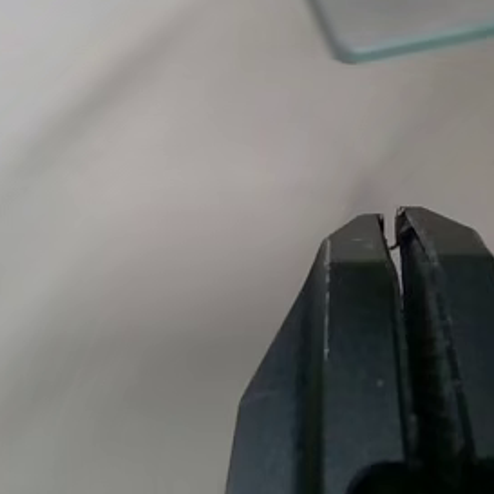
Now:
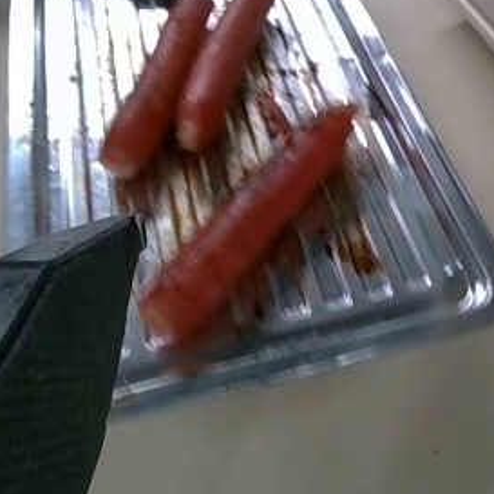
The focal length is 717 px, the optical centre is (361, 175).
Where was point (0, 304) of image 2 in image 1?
on the gripper
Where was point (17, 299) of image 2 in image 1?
on the gripper
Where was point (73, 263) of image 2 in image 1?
on the gripper
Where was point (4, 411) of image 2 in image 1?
on the gripper
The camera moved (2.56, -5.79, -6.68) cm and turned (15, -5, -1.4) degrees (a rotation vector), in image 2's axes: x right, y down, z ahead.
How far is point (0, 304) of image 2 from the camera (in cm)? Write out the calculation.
Same point in image 1: it moves with the camera, so can't triangulate
Depth ≈ 6.9 cm
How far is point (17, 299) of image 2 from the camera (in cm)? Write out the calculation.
Same point in image 1: it moves with the camera, so can't triangulate
Depth ≈ 7.0 cm
